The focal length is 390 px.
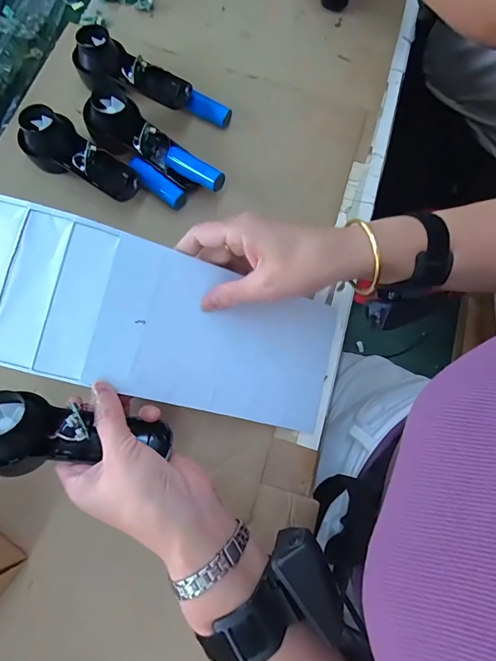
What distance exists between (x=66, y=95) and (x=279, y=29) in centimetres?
30.1

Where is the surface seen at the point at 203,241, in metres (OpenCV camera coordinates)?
(-0.037, -0.074, 0.326)

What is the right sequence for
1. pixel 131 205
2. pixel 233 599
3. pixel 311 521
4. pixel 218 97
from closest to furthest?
pixel 233 599 → pixel 311 521 → pixel 131 205 → pixel 218 97

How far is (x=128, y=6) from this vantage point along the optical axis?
1.773ft

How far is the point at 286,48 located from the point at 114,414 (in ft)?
1.744

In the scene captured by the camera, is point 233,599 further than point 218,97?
No

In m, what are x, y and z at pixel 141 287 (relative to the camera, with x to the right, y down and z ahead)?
(-0.089, -0.036, 0.329)

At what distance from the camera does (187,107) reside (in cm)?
47.9

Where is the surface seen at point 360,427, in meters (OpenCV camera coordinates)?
(0.121, 0.105, 0.422)

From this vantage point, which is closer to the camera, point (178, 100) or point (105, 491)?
point (105, 491)

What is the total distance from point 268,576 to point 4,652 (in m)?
0.245

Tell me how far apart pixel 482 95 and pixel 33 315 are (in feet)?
2.314

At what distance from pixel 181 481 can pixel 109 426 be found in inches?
2.57

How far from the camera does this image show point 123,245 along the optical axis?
31.9 cm

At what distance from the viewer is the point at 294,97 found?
0.510 metres

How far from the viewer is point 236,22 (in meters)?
0.543

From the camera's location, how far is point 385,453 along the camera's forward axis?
1.234ft

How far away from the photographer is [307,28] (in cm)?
55.0

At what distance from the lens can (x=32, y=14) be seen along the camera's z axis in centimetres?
53.3

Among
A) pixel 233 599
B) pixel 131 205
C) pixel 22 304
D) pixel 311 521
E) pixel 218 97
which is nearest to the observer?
pixel 233 599

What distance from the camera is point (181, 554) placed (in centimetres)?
25.2

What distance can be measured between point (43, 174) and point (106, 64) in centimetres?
15.3

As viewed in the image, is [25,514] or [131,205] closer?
[25,514]
